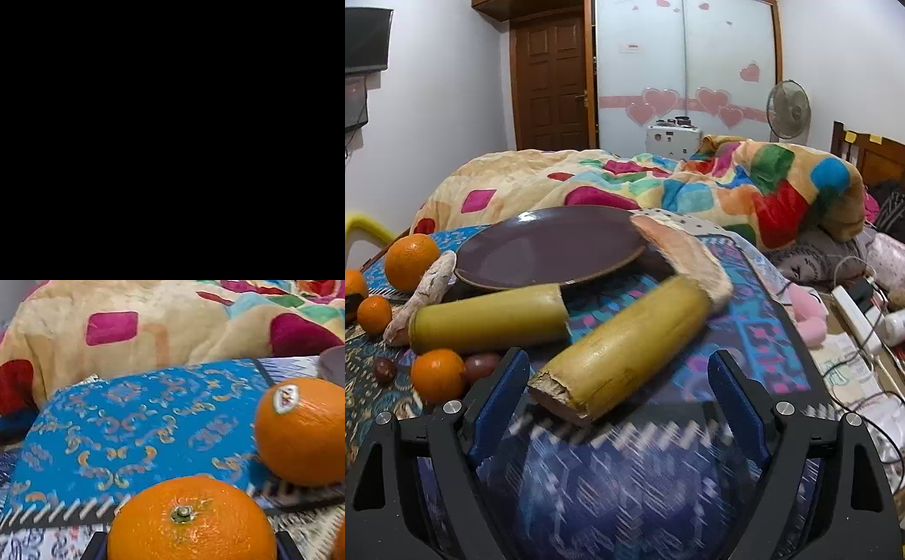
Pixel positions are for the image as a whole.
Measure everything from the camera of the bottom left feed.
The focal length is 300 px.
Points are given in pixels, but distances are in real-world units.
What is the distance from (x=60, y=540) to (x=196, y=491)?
8.6 cm

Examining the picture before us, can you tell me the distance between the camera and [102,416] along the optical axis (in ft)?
0.78

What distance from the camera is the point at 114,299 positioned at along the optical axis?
0.57 meters

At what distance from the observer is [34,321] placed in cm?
55.2

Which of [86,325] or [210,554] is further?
[86,325]

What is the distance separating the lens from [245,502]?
0.10 meters

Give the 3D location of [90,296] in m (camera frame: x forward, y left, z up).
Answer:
(0.575, 0.171, 0.259)

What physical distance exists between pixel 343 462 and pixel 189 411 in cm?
12.3

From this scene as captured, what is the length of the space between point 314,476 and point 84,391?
211 mm

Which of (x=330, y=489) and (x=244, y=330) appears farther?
(x=244, y=330)

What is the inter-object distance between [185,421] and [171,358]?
257mm

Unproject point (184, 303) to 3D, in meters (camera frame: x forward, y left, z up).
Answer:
(0.536, -0.018, 0.218)

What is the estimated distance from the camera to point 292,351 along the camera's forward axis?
1.451ft

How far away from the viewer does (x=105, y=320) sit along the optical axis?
1.689 ft

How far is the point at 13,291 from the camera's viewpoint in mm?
1883

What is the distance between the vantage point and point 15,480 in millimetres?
191

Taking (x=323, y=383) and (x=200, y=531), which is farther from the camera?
(x=323, y=383)
